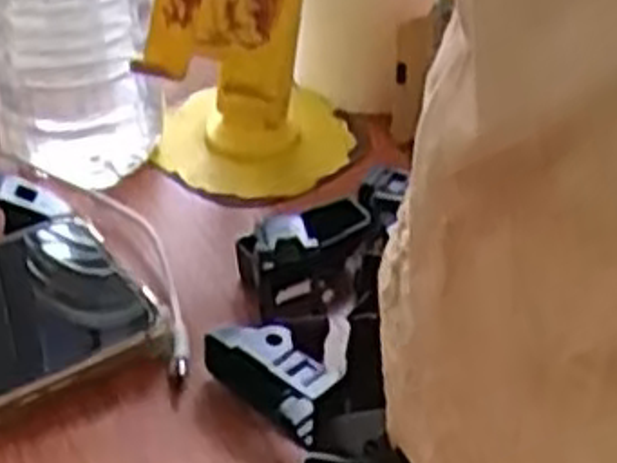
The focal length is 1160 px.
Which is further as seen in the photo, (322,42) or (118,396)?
(322,42)

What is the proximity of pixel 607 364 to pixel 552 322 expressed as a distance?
0.013 meters

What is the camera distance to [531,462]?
22.9cm

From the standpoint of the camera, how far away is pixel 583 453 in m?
0.213

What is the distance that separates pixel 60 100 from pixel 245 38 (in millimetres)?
78

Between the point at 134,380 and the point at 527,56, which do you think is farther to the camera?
the point at 134,380

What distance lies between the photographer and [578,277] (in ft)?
0.646

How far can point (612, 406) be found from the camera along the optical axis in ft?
0.660

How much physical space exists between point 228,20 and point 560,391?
0.278 m

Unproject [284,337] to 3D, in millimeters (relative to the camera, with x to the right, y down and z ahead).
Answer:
(-8, 35, 388)

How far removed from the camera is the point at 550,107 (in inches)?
7.16

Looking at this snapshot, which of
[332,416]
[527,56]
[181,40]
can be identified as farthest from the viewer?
[181,40]

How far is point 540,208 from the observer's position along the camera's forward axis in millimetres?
201

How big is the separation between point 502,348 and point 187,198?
0.282 metres

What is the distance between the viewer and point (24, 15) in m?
0.468

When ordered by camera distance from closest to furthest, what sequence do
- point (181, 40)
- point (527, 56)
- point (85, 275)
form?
point (527, 56)
point (181, 40)
point (85, 275)

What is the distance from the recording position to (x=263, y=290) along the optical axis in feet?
1.420

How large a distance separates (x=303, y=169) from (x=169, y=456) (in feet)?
0.571

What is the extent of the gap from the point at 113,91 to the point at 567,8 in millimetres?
307

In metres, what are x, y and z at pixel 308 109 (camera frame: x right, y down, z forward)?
(0.000, -0.056, 0.533)

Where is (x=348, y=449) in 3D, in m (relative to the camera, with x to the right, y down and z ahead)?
(0.012, 0.067, 0.360)

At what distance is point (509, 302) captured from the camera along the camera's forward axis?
0.730ft

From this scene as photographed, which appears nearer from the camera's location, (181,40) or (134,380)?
(134,380)
